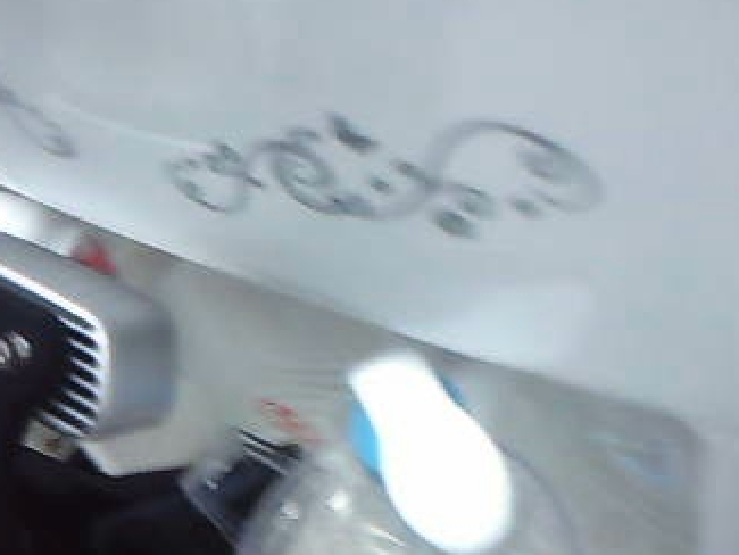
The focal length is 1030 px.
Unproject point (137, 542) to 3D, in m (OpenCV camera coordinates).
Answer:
(-0.053, 0.061, 0.254)

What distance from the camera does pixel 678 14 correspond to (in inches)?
4.11

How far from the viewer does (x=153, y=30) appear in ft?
0.52

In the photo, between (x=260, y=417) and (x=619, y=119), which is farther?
(x=260, y=417)

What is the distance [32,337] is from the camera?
192mm

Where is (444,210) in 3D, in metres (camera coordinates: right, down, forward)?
(0.011, -0.010, 0.154)

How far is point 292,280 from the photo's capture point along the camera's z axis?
197 mm

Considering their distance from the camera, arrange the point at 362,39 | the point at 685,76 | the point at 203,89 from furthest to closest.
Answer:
the point at 203,89 → the point at 362,39 → the point at 685,76

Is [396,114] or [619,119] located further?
[396,114]

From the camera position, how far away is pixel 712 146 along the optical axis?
0.12 m

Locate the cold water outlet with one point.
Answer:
[428,446]

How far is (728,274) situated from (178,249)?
117 mm

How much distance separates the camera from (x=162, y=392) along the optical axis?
20.7cm

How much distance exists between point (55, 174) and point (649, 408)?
12.7 centimetres

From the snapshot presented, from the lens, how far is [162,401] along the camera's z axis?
0.21 m

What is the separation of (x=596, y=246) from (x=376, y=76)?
0.04m

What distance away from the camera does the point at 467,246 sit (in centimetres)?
15.8
